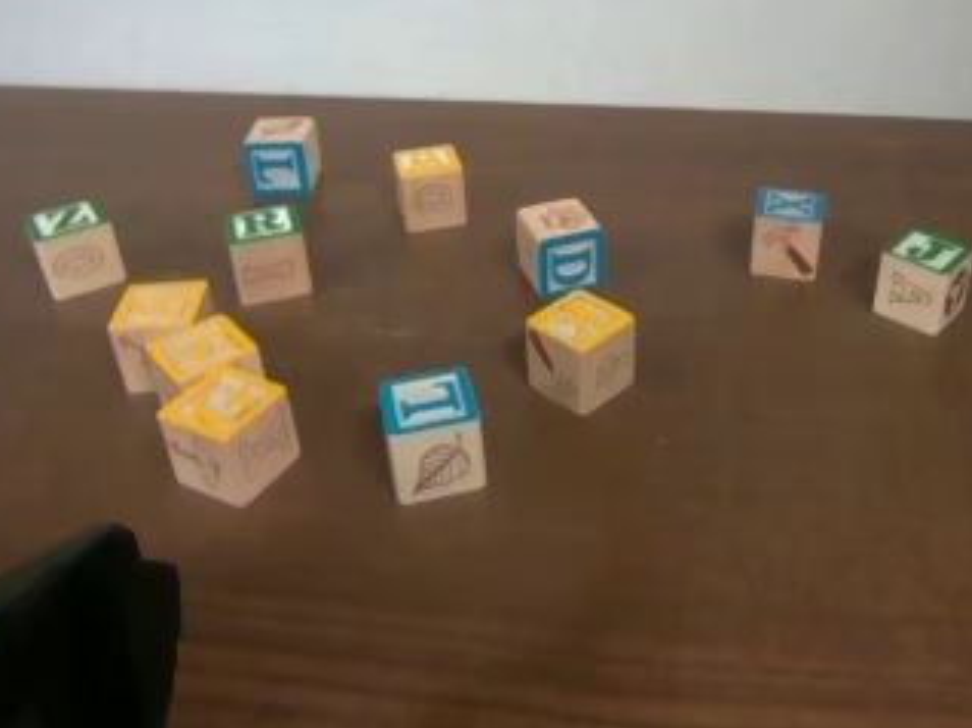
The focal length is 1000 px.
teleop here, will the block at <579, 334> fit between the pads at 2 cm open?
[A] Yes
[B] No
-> B
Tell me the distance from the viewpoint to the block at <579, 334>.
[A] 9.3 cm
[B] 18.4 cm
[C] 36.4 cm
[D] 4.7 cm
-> C
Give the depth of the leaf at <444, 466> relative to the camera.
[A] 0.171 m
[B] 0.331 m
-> B
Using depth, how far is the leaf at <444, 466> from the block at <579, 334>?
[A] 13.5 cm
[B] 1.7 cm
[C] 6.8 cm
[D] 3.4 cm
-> C
